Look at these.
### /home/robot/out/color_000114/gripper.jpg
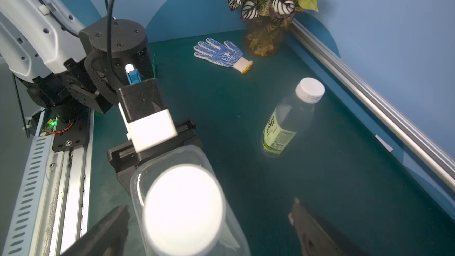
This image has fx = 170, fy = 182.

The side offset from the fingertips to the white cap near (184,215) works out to 1.6cm to the left.
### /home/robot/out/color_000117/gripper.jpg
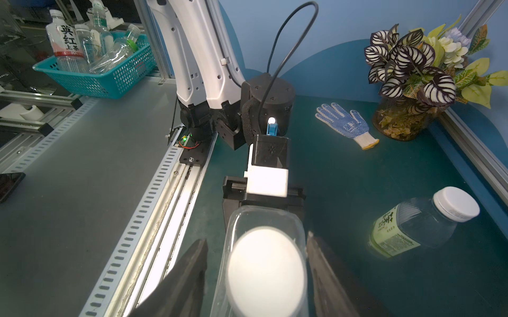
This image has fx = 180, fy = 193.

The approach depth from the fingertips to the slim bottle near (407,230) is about 14.1cm.
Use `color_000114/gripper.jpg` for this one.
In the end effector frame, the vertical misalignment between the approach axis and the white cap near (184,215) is 1.6cm up.
